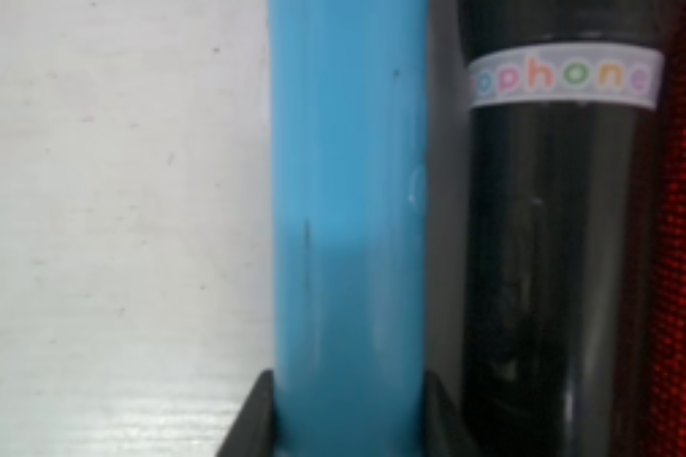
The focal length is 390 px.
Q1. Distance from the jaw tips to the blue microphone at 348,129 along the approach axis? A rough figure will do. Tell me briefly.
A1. About 1 cm.

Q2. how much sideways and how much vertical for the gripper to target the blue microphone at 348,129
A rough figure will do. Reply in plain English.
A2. 0 cm left and 6 cm up to line up with the blue microphone at 348,129.

